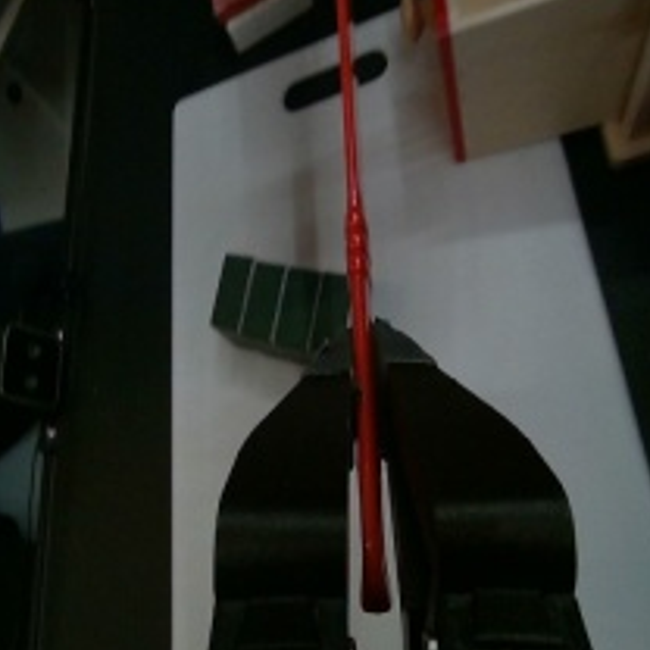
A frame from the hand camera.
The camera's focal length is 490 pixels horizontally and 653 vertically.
Question: what is the distance from camera to the spot at pixel (89, 520) minus the distance to the spot at pixel (460, 517)
I need it in mm.
Answer: ~252 mm

Question: how far away is the spot at pixel (320, 607) from the camera in this shot
I need it in mm.
Answer: ~72 mm

Question: Say whether the spot at pixel (626, 542) sits closer to the lens than the spot at pixel (198, 67) does.
Answer: yes

Question: Between the spot at pixel (592, 376) and the spot at pixel (129, 267), what's closest to the camera?
Answer: the spot at pixel (592, 376)

Question: How far would I have to move to get from the spot at pixel (592, 376) to the spot at pixel (89, 520) in a straight line? I need it in mm.
Answer: ~316 mm

